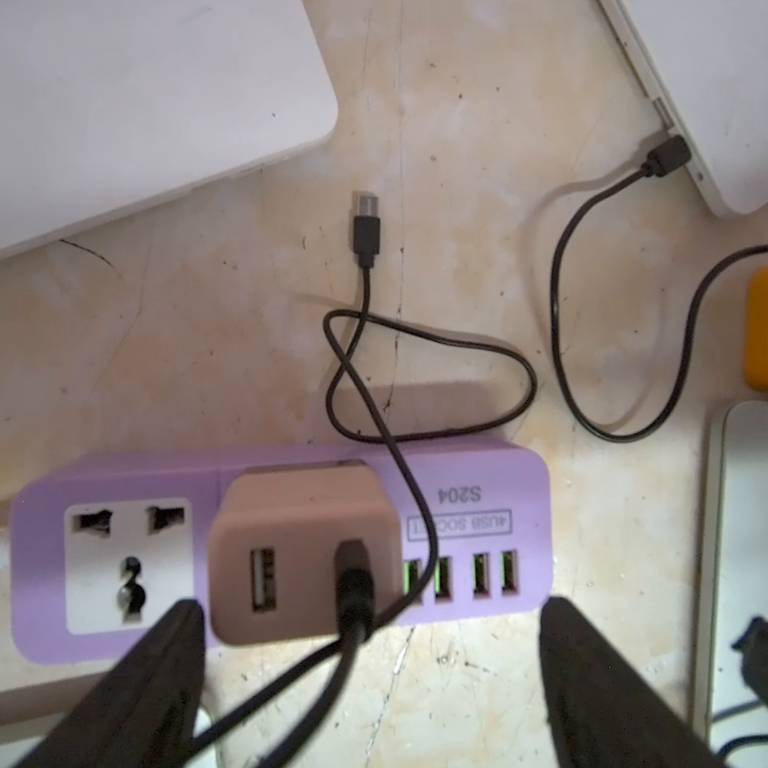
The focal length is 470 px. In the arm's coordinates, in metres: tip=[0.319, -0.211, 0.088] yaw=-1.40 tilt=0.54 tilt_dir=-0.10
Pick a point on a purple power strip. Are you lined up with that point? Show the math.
Purple power strip: at (481, 479)
Where the gripper would land: (366, 625)
Error right in the picture ~ 0.043 m
Error up in the picture ~ 0.017 m
Picture right, in the arm's axes = (cos(yaw), sin(yaw)) = (cos(-1.40), sin(-1.40)) = (0.170, -0.985)
Picture up, in the arm's axes = (-sin(yaw), cos(yaw)) = (0.985, 0.170)
Move = error right * picture right + error up * picture up = 0.043 * (0.170, -0.985) + 0.017 * (0.985, 0.170) = (0.024, -0.039) m
New position = tip + move = (0.319, -0.211) + (0.024, -0.039) = (0.343, -0.250) m
Length of the move = sqrt(0.024**2 + (-0.039)**2) = 0.046 m
Lined up (within 0.02 m)? 0.046 >= 0.02, so no
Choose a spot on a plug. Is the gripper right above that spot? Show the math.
Plug: at (302, 535)
Where the gripper would land: (366, 625)
Error right in the picture ~ -0.013 m
Error up in the picture ~ 0.018 m
Picture right, in the arm's axes = (cos(yaw), sin(yaw)) = (cos(-1.40), sin(-1.40)) = (0.170, -0.985)
Picture up, in the arm's axes = (-sin(yaw), cos(yaw)) = (0.985, 0.170)
Move = error right * picture right + error up * picture up = -0.013 * (0.170, -0.985) + 0.018 * (0.985, 0.170) = (0.016, 0.016) m
New position = tip + move = (0.319, -0.211) + (0.016, 0.016) = (0.335, -0.195) m
Length of the move = sqrt(0.016**2 + 0.016**2) = 0.023 m
Lined up (within 0.02 m)? 0.023 >= 0.02, so no
